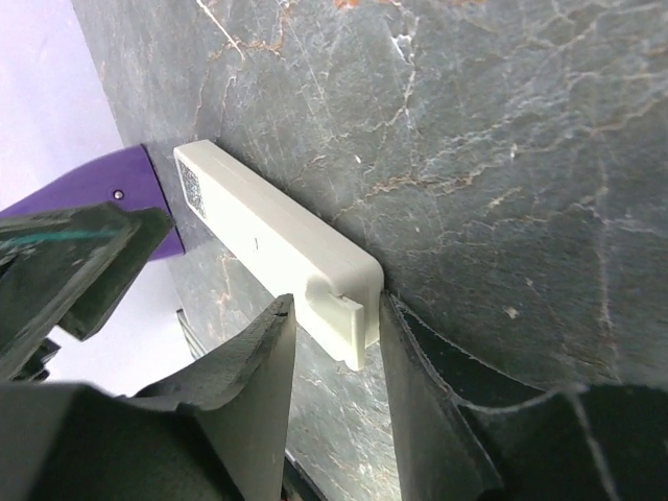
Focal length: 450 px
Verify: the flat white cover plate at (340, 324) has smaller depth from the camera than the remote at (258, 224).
Yes
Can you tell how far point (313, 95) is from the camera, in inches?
5.7 inches
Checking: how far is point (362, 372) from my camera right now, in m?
0.190 meters
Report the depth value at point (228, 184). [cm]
20.2 centimeters
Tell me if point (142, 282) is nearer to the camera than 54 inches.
Yes
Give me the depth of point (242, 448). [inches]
2.8 inches
